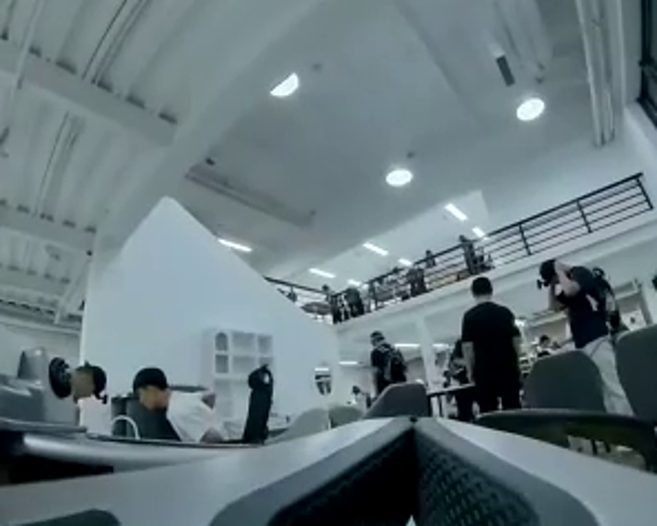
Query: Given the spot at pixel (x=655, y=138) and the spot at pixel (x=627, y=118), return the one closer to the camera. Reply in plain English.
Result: The spot at pixel (x=655, y=138), by the look of it.
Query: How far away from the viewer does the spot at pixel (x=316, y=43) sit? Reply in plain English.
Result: Approximately 1.49 meters.
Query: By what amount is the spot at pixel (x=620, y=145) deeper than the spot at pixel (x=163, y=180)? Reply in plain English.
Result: Estimated 2.14 meters.
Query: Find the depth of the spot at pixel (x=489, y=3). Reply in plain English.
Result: The spot at pixel (x=489, y=3) sits about 3.60 meters away.
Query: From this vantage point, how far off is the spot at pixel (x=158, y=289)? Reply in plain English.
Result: It's 3.71 meters away.
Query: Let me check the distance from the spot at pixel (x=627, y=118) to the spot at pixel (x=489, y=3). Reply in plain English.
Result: Roughly 3.15 meters in a straight line.
